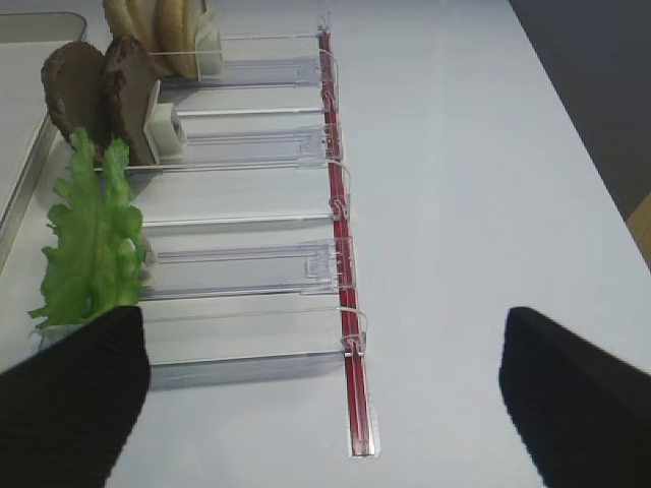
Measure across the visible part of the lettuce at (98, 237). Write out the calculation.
Physical size: about 4.9 cm
Edges: (50, 228), (147, 246)
Apparent size = sqrt((147 - 50)^2 + (246 - 228)^2) = 99 px
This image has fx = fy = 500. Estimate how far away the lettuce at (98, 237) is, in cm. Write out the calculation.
Distance = focal length * physical size / apparent size = 500 * 4.9 / 99 = 24.7 cm
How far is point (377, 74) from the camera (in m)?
0.464
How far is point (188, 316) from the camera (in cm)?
31.3
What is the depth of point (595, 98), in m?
0.628
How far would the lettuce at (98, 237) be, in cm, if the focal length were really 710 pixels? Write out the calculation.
Distance = focal length * physical size / apparent size = 710 * 4.9 / 99 = 35.1 cm
